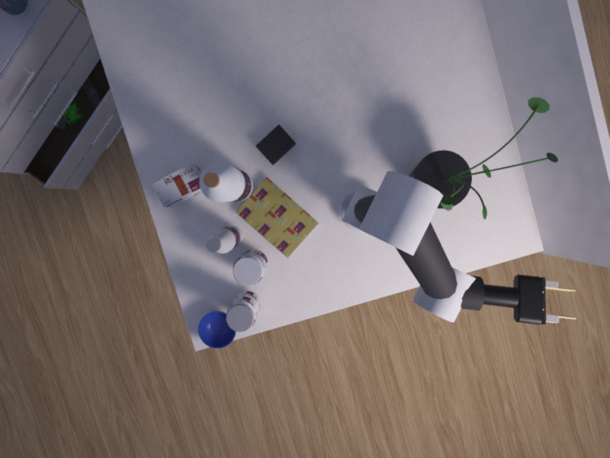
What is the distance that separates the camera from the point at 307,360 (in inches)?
76.61

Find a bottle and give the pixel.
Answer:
(224, 240)

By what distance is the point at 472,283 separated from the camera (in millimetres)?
762

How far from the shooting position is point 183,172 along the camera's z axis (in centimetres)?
100.5

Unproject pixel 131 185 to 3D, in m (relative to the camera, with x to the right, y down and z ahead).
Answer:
(-0.842, -0.213, 1.880)

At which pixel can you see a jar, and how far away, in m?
[250,267], 0.958 m

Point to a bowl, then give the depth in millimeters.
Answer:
[216,330], 1100 millimeters

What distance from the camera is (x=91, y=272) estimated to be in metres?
1.91

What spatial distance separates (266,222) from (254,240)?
0.213 ft

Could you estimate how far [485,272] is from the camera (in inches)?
75.50

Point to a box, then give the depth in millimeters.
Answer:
(178, 185), 1007 millimeters

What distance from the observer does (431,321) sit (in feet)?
6.35

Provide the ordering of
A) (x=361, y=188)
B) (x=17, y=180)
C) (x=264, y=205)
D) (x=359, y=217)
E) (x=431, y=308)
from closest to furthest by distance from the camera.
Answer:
(x=431, y=308), (x=359, y=217), (x=361, y=188), (x=264, y=205), (x=17, y=180)

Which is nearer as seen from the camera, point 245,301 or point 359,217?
point 359,217

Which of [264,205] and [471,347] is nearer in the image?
[264,205]

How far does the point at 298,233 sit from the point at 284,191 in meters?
0.12

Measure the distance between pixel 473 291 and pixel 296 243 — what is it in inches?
18.79

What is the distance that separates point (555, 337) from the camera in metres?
1.94

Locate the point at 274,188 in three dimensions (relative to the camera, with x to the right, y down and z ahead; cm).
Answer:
(-8.2, -11.1, 105.8)

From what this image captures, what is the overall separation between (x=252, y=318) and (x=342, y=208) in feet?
1.23

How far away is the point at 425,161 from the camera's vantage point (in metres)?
0.94
